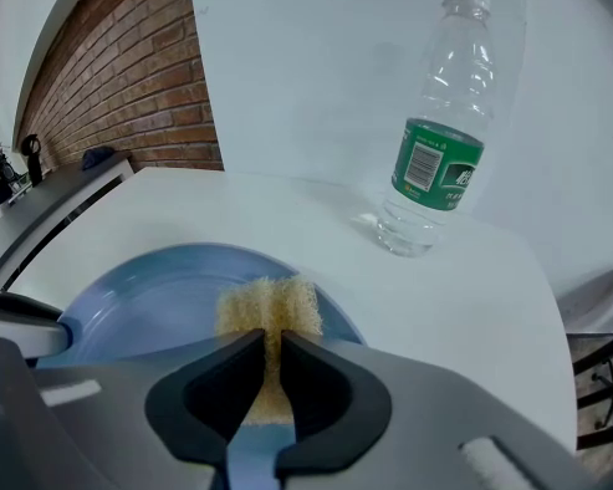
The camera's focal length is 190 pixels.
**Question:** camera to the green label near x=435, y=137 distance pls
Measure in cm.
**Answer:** 11.0 centimetres.

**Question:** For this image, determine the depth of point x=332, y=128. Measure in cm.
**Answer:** 22.5 centimetres.

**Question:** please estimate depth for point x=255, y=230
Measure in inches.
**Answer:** 8.3 inches.

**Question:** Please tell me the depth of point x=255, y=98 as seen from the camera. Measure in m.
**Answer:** 0.212 metres.

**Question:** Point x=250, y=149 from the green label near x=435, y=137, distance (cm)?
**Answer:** 25.4 centimetres.

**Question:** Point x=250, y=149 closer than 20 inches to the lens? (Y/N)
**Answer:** Y.

